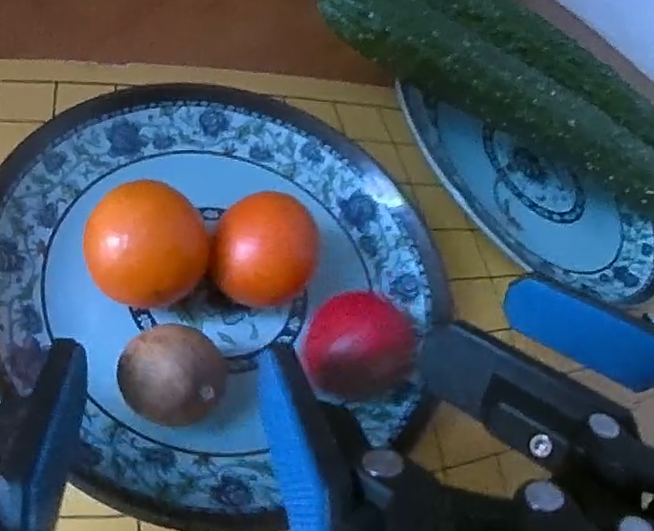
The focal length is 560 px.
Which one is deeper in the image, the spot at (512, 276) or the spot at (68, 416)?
spot at (512, 276)
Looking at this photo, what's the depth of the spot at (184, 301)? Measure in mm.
157
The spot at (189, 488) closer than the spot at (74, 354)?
No
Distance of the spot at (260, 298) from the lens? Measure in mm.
152
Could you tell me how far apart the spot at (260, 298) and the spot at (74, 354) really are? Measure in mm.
60
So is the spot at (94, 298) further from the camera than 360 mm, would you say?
No
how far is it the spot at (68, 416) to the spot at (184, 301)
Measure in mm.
71
